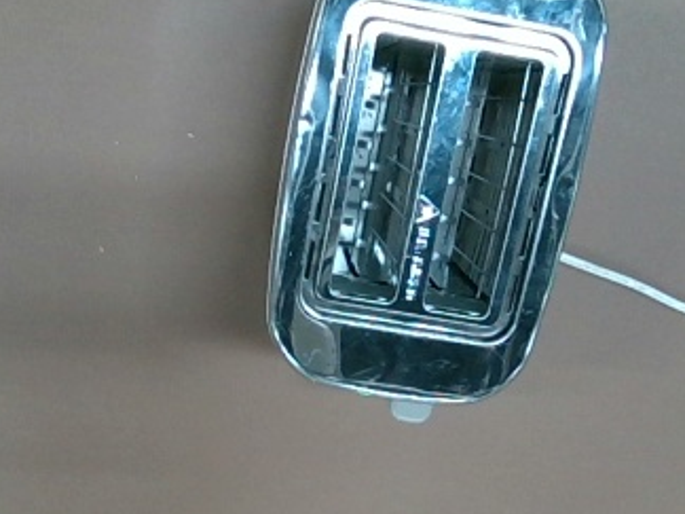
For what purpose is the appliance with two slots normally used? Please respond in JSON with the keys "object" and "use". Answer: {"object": "toaster", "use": "toasting slices of bread"}
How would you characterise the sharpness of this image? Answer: Slightly soft and grainy
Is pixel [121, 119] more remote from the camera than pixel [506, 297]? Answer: yes
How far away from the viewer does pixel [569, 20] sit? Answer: 42.2 cm
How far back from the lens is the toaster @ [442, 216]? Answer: 44.2 cm
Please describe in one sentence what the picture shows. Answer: The picture shows a shiny two-slot toaster with empty slots, seen from above on a plain brownish surface, with a pale cord extending to the right.
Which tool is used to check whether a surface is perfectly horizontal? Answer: A spirit level
